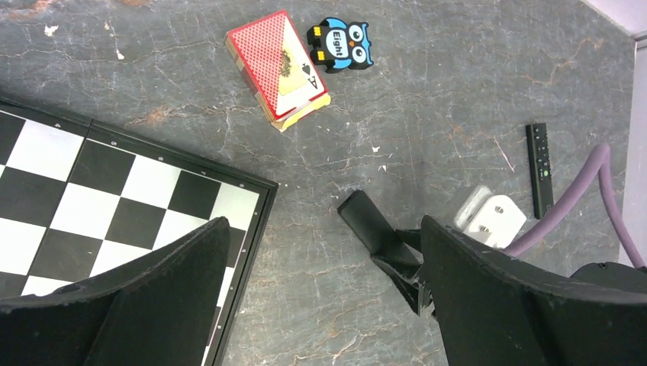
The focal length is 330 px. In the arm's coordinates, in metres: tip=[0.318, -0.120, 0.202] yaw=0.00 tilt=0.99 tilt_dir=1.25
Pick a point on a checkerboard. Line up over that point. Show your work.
Checkerboard: pixel (104, 196)
Going straight down, the gripper lands at: (244, 210)
Offset right in the picture ≈ -0.109 m
Offset up in the picture ≈ 0.015 m
Picture right, in the arm's axes = (cos(yaw), sin(yaw)) = (cos(0.00), sin(0.00)) = (1.000, 0.000)
Picture up, in the arm's axes = (-sin(yaw), cos(yaw)) = (0.000, 1.000)
Move = offset right × picture right + offset up × picture up = -0.109 × (1.000, 0.000) + 0.015 × (0.000, 1.000) = (-0.109, 0.015) m
New position = tip + move = (0.318, -0.120) + (-0.109, 0.015) = (0.209, -0.105) m
Distance to move = √((-0.109)² + 0.015²) = 0.110 m
Lined up already (within 0.02 m)? 0.110 ≥ 0.02, so no
